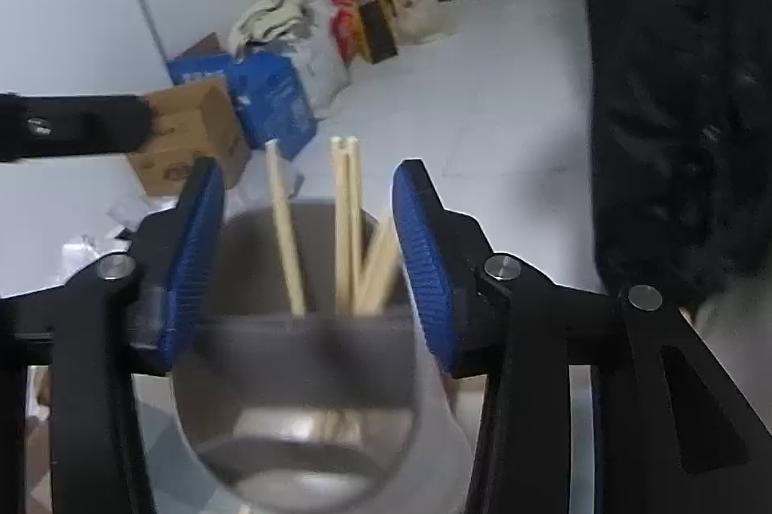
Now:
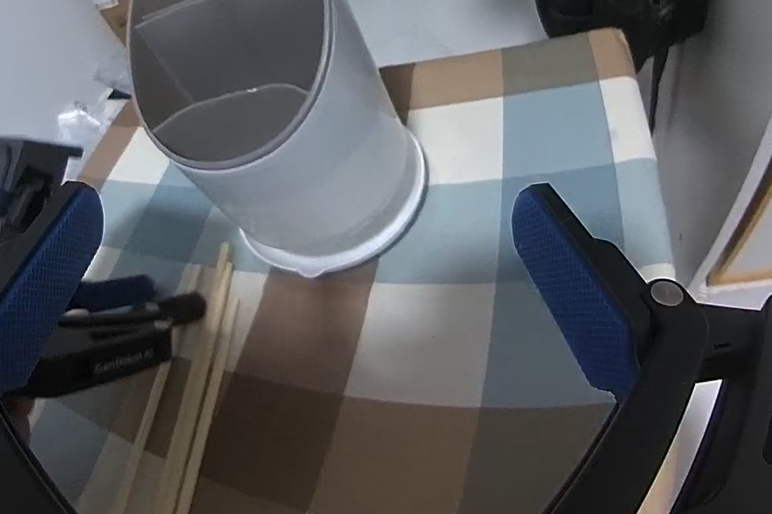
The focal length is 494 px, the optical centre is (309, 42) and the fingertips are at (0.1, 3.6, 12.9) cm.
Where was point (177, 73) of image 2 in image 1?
[226, 378]
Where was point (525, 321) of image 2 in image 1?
out of view
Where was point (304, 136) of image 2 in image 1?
[373, 510]
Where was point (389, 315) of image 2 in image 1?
out of view
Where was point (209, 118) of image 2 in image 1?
[264, 453]
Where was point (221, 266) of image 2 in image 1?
out of view
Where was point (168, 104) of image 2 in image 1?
[212, 410]
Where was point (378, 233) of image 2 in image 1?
out of view
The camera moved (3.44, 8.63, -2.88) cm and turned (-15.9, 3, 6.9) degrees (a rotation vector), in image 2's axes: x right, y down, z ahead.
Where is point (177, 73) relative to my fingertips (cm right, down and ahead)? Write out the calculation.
Match in image 1: (226, 378)
Lens distortion: too large to triangulate
Estimated depth: about 25.0 cm
Right of the camera: about -6.9 cm
Down from the camera: about 1.6 cm
From the fingertips = (right, down, depth) - fingertips = (-6.9, 1.6, 25.0) - (0.1, 3.6, 12.9) = (-7.0, -2.0, 12.1) cm
Is that point where the fingertips would close? no
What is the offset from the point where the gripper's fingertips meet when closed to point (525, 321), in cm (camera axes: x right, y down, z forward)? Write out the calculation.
Match in image 1: out of view, so can't triangulate
Estimated depth: about 17.8 cm
Right of the camera: about 9.6 cm
Down from the camera: about 12.3 cm
From the fingertips = (right, down, depth) - fingertips = (9.6, 12.3, 17.8) - (0.1, 3.6, 12.9) = (9.5, 8.7, 4.9) cm
Is that point where the fingertips would close? no
